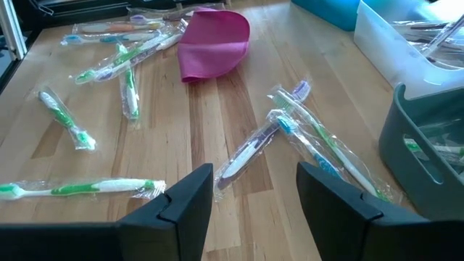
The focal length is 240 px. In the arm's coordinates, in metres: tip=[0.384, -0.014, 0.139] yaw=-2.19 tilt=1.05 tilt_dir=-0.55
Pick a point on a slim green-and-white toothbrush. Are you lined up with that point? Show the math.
Slim green-and-white toothbrush: at (283, 100)
Going straight down, the gripper lands at: (266, 246)
Gap right in the picture ≈ 0.036 m
Gap up in the picture ≈ 0.170 m
Picture right, in the arm's axes = (cos(yaw), sin(yaw)) = (cos(-2.19), sin(-2.19)) = (-0.580, -0.814)
Picture up, in the arm's axes = (-sin(yaw), cos(yaw)) = (0.814, -0.580)
Move = gap right * picture right + gap up * picture up = 0.036 * (-0.580, -0.814) + 0.170 * (0.814, -0.580) = (0.118, -0.128) m
Target = tip + move = (0.384, -0.014) + (0.118, -0.128) = (0.502, -0.142) m
Distance to move = sqrt(0.118^2 + (-0.128)^2) = 0.174 m
Lined up (within 0.02 m)? 0.174 >= 0.02, so no
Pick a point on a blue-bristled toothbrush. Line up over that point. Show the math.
Blue-bristled toothbrush: at (287, 123)
Going straight down, the gripper lands at: (266, 246)
Gap right in the picture ≈ 0.036 m
Gap up in the picture ≈ 0.130 m
Picture right, in the arm's axes = (cos(yaw), sin(yaw)) = (cos(-2.19), sin(-2.19)) = (-0.580, -0.814)
Picture up, in the arm's axes = (-sin(yaw), cos(yaw)) = (0.814, -0.580)
Move = gap right * picture right + gap up * picture up = 0.036 * (-0.580, -0.814) + 0.130 * (0.814, -0.580) = (0.085, -0.105) m
Target = tip + move = (0.384, -0.014) + (0.085, -0.105) = (0.469, -0.119) m
Distance to move = sqrt(0.085^2 + (-0.105)^2) = 0.135 m
Lined up before the move (within 0.02 m)? 0.135 >= 0.02, so no
